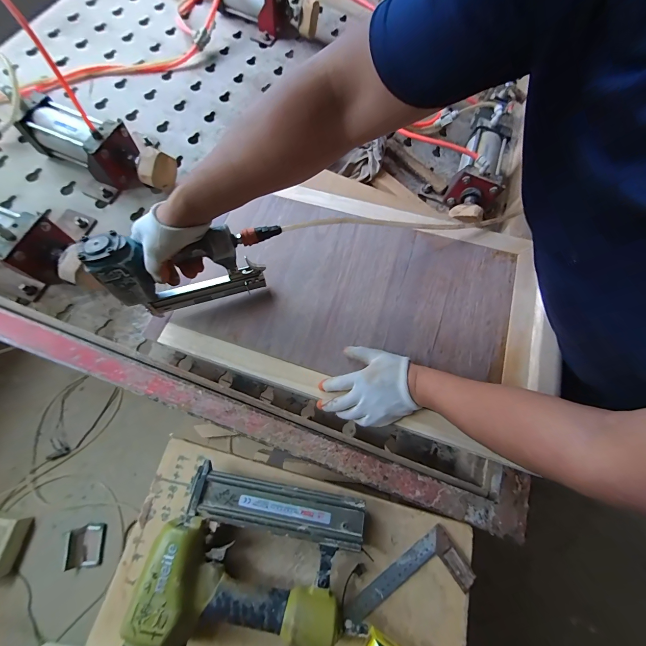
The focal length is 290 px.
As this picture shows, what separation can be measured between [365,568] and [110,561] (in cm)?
113.2

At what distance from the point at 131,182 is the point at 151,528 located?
71.0cm

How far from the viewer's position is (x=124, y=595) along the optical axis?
40.3 centimetres

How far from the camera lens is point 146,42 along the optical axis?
2.768 feet

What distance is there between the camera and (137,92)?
78.4 centimetres

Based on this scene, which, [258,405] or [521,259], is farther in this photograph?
[521,259]

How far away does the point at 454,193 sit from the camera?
72.9 centimetres

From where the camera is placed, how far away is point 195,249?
422mm

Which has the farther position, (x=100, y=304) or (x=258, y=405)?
(x=100, y=304)

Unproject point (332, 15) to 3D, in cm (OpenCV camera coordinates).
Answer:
(3.2, -100.0, 94.7)

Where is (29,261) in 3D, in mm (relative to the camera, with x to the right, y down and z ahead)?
(-551, -116, 547)

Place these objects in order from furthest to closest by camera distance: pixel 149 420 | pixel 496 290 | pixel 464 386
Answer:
pixel 149 420 > pixel 496 290 > pixel 464 386

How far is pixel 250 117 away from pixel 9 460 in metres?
1.684

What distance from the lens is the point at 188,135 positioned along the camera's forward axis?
0.761 meters

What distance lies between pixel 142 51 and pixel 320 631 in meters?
1.331

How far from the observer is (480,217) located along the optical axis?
648 millimetres

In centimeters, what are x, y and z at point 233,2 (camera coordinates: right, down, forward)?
(-26.8, -96.5, 87.7)

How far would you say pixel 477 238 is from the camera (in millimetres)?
581

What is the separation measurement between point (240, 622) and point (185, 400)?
286 mm

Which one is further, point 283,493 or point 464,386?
point 283,493

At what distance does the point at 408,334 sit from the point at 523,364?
0.628 ft

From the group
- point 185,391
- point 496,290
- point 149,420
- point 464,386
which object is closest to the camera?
point 464,386

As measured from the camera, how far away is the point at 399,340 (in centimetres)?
50.6
